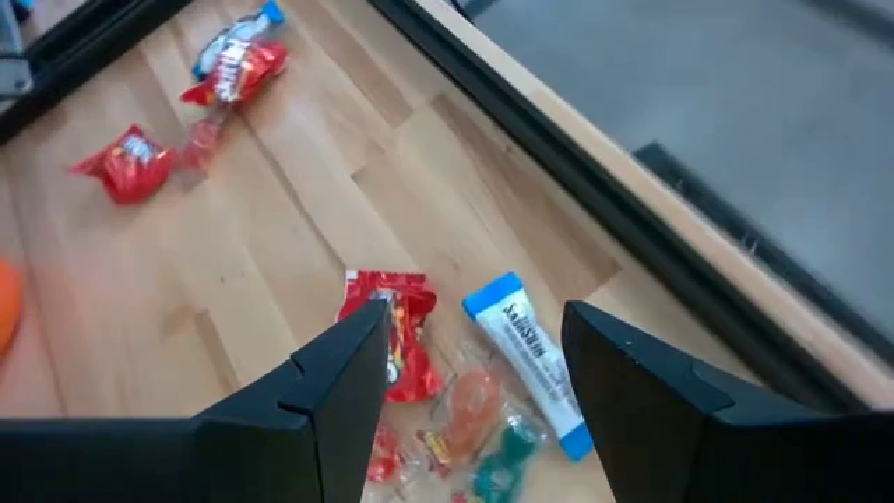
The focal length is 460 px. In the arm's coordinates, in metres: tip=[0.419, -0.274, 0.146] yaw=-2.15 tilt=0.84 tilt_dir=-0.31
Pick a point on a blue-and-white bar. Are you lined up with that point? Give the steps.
Blue-and-white bar: pixel (527, 359)
Spot straight below the gripper: (541, 395)
Gap right in the image ≈ -0.006 m
Gap up in the image ≈ 0.018 m
Image right, in the arm's axes = (cos(yaw), sin(yaw)) = (cos(-2.15), sin(-2.15)) = (-0.547, -0.837)
Image up, in the arm's axes = (-sin(yaw), cos(yaw)) = (0.837, -0.547)
Move = gap right · image right + gap up · image up = -0.006 · (-0.547, -0.837) + 0.018 · (0.837, -0.547) = (0.018, -0.005) m
Goal = tip + move = (0.419, -0.274) + (0.018, -0.005) = (0.437, -0.279) m
Distance to move = √(0.018² + (-0.005)²) = 0.019 m
Lined up (within 0.02 m)? 0.019 < 0.02, so yes
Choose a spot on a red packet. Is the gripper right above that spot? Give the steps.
Red packet: pixel (398, 324)
Spot straight below the gripper: (541, 395)
Gap right in the image ≈ -0.072 m
Gap up in the image ≈ 0.038 m
Image right, in the arm's axes = (cos(yaw), sin(yaw)) = (cos(-2.15), sin(-2.15)) = (-0.547, -0.837)
Image up, in the arm's axes = (-sin(yaw), cos(yaw)) = (0.837, -0.547)
Move = gap right · image right + gap up · image up = -0.072 · (-0.547, -0.837) + 0.038 · (0.837, -0.547) = (0.071, 0.039) m
Goal = tip + move = (0.419, -0.274) + (0.071, 0.039) = (0.490, -0.235) m
Distance to move = √(0.071² + 0.039²) = 0.081 m
Lined up (within 0.02 m)? 0.081 ≥ 0.02, so no
